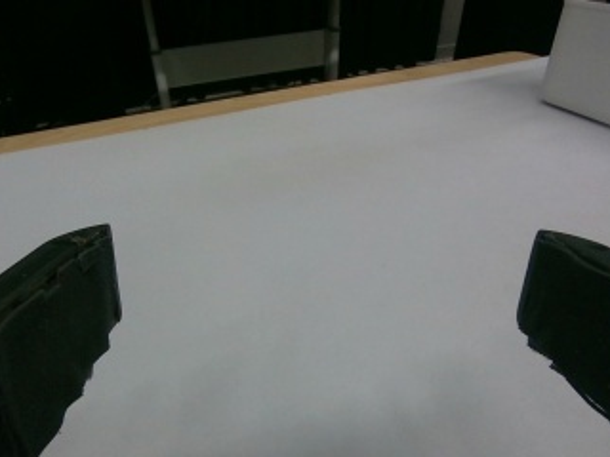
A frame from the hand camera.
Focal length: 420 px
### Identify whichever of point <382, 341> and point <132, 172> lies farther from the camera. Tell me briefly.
When point <382, 341> and point <132, 172> are compared by camera distance, the farther is point <132, 172>.

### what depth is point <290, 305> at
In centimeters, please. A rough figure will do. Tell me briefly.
Relative to the camera, point <290, 305> sits at a depth of 21 cm.

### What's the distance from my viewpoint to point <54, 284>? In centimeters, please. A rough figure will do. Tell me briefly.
In camera coordinates, point <54, 284> has a depth of 7 cm.

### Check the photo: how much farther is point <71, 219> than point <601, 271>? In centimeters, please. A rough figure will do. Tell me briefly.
Relative to the camera, point <71, 219> is deeper than point <601, 271> by 19 cm.

